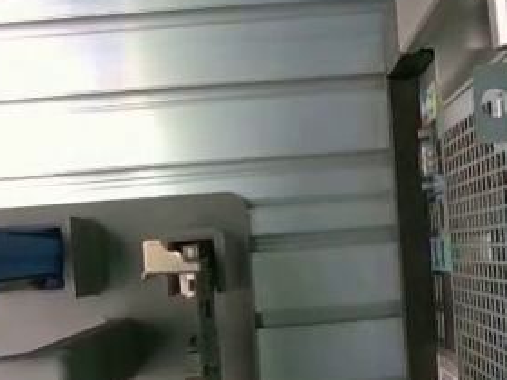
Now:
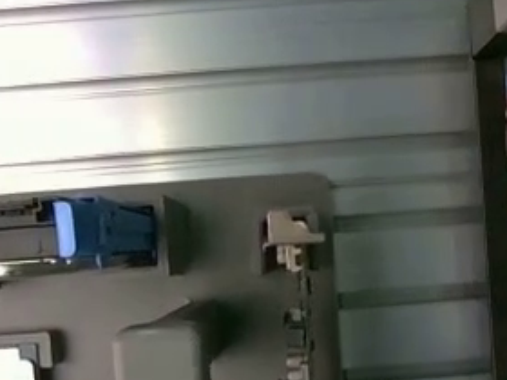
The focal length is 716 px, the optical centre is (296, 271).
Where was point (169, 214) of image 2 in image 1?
[78, 236]
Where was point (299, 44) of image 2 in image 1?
[216, 63]
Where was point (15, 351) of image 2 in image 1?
out of view
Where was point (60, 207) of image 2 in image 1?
out of view
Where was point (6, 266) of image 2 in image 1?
out of view
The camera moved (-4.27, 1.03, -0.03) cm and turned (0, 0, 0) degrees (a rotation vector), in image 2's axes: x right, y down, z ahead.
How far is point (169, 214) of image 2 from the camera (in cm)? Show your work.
In image 1: (78, 236)
Lens distortion: small
Without the rotation = (78, 236) rotated by (0, 0, 0) degrees = (78, 236)
Parallax in x = 78 - 169 = -91 px
Pixels from centre = 78 - 296 = -218 px
Depth = (focal length × move right - pixels from centre × move ahead) / parallax = (716 × (-4.27) - (-218) × (-0.03)) / (-91) = (-3057.32 - 6.54) / (-91) = -3063.86 / (-91) = 33.7 cm
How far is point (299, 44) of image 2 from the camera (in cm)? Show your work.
In image 1: (216, 63)
Lens distortion: small
Without the rotation = (216, 63) rotated by (0, 0, 0) degrees = (216, 63)
Parallax in x = 216 - 299 = -83 px
Pixels from centre = 216 - 296 = -80 px
Depth = (focal length × move right - pixels from centre × move ahead) / parallax = (716 × (-4.27) - (-80) × (-0.03)) / (-83) = (-3057.32 - 2.4) / (-83) = -3059.72 / (-83) = 36.9 cm
